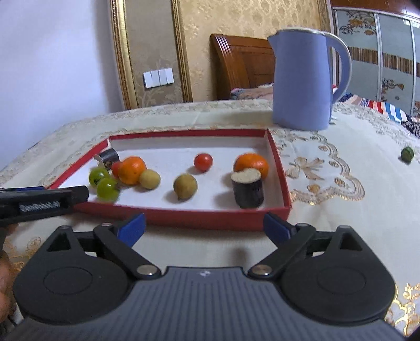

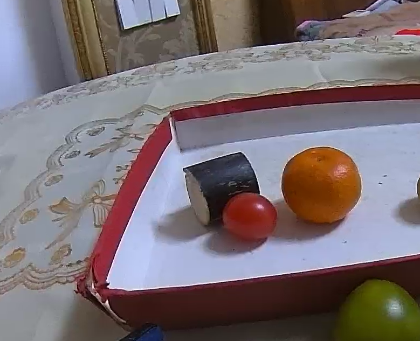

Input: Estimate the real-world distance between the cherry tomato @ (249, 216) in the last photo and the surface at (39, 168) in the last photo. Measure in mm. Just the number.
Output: 262
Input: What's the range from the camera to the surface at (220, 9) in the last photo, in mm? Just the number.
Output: 1164
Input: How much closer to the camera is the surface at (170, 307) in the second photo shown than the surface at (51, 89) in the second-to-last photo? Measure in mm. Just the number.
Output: 566
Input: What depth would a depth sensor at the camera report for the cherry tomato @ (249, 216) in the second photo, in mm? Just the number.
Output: 204
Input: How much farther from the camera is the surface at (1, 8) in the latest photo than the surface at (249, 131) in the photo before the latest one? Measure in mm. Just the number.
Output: 487
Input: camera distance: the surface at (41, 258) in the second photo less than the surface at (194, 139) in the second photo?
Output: yes
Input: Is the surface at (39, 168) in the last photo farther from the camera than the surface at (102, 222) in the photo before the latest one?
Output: yes
